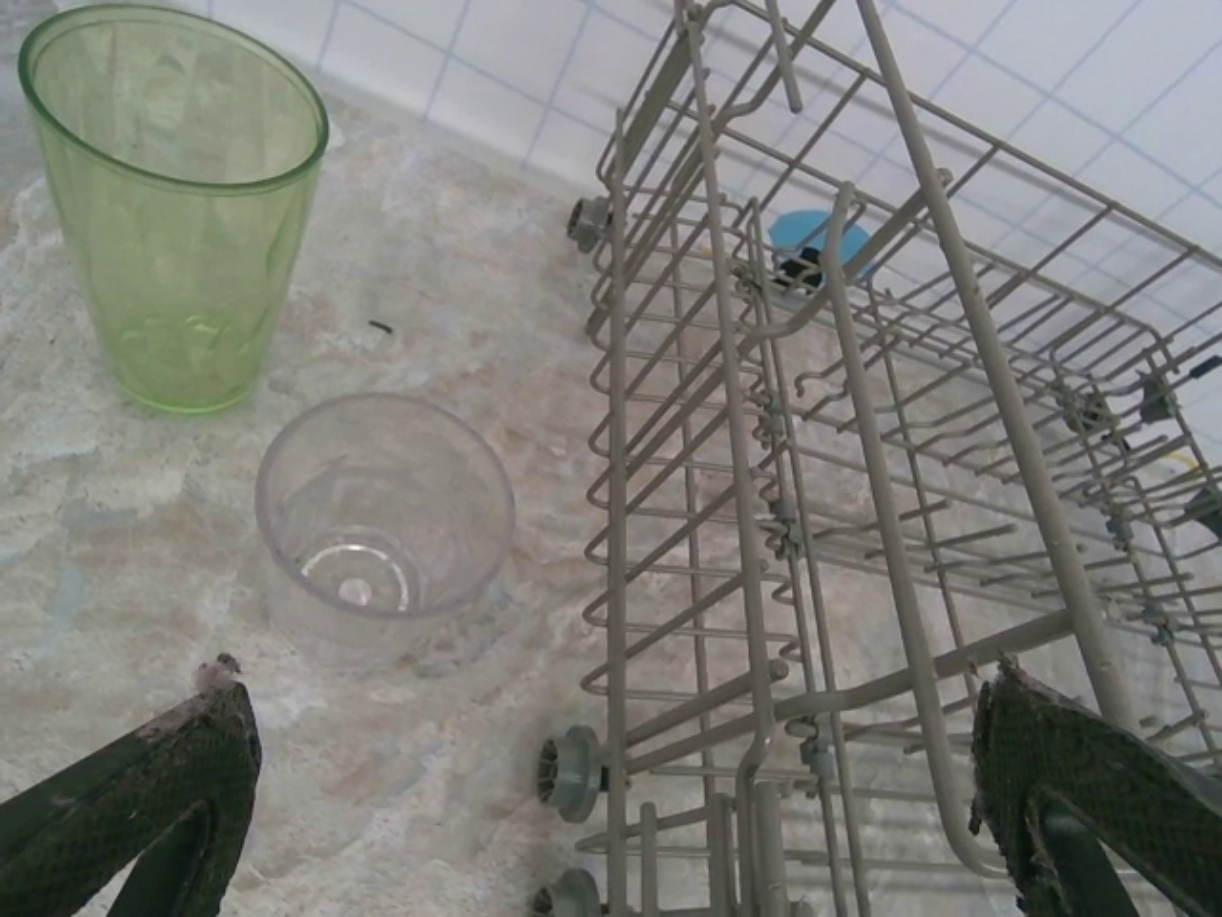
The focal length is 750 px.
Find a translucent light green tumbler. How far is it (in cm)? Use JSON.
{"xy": [180, 132], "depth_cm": 27.1}
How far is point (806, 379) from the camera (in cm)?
52.5
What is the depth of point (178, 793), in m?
0.078
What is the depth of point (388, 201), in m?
0.443
